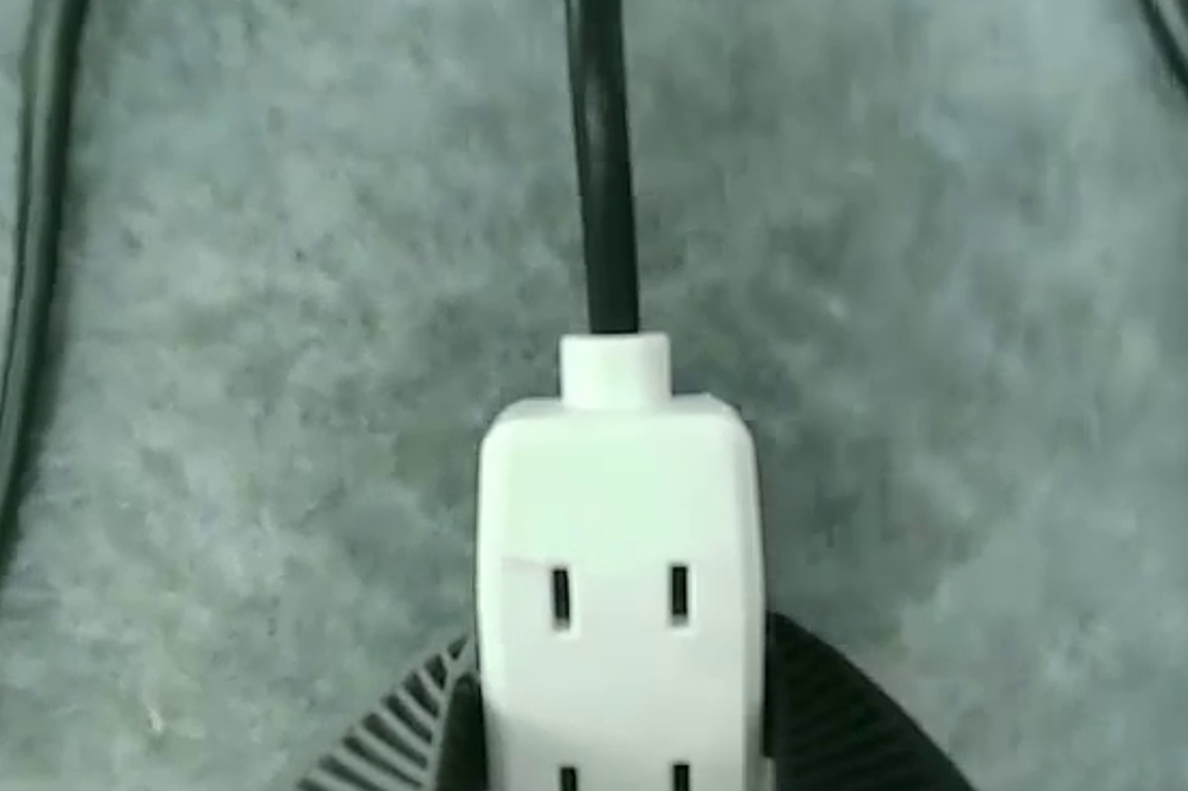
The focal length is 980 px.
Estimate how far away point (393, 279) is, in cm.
10.1
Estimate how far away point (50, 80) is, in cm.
9.4
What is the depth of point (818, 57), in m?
0.095
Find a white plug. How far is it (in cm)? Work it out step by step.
Pixel: (622, 531)
Edges: (476, 601), (761, 594)
Size in pixels = √((761 - 476)² + (601 - 594)²) = 285 px
Actual size ≈ 2.7 cm
Distance = focal length × actual size / size in pixels = 980 × 2.7 / 285 = 9.3 cm
